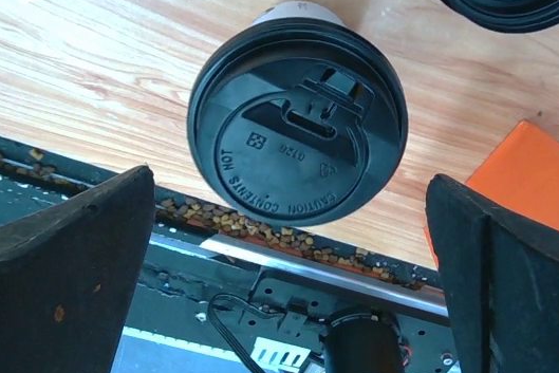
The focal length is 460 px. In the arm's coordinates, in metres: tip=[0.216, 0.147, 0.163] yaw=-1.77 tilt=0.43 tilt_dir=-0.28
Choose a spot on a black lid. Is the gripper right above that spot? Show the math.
Black lid: at (297, 114)
Going straight down, the gripper lands at: (290, 138)
Error right in the image: about 0.003 m
Error up in the image: about 0.010 m
Image right, in the arm's axes = (cos(yaw), sin(yaw)) = (cos(-1.77), sin(-1.77)) = (-0.198, -0.980)
Image up, in the arm's axes = (-sin(yaw), cos(yaw)) = (0.980, -0.198)
Move = error right * image right + error up * image up = 0.003 * (-0.198, -0.980) + 0.010 * (0.980, -0.198) = (0.009, -0.005) m
New position = tip + move = (0.216, 0.147) + (0.009, -0.005) = (0.225, 0.142) m
Length of the move = sqrt(0.009^2 + (-0.005)^2) = 0.010 m
Lined up (within 0.02 m)? 0.010 < 0.02, so yes
